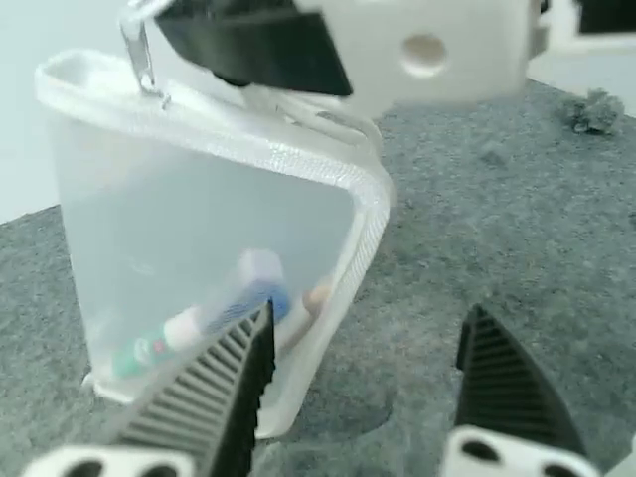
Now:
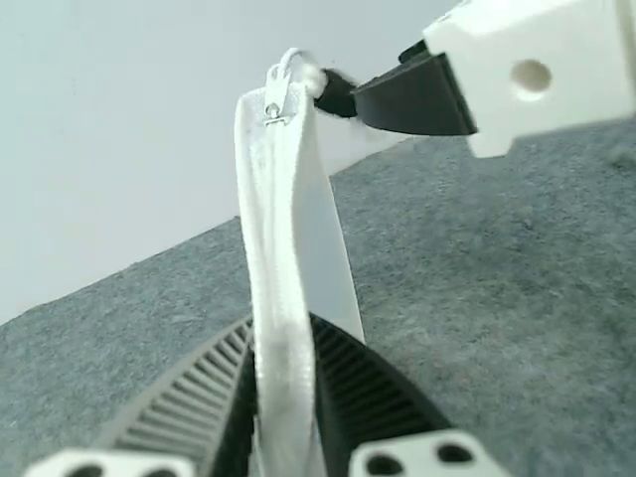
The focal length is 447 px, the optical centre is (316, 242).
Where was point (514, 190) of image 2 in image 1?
[402, 173]
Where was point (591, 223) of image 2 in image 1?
[459, 207]
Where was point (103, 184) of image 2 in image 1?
out of view
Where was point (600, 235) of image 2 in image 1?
[464, 217]
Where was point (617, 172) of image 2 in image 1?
[485, 165]
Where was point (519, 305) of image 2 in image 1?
[394, 273]
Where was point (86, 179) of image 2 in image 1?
out of view
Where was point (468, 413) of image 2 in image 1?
[344, 360]
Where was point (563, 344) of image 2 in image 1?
[425, 305]
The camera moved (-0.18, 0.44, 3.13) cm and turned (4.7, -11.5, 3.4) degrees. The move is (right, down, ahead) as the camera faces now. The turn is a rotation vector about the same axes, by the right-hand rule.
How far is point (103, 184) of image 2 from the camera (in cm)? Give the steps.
Match in image 1: out of view, so can't triangulate
Estimated depth ≈ 45.7 cm
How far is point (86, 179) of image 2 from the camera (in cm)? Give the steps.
Match in image 1: out of view, so can't triangulate
Estimated depth ≈ 44.9 cm
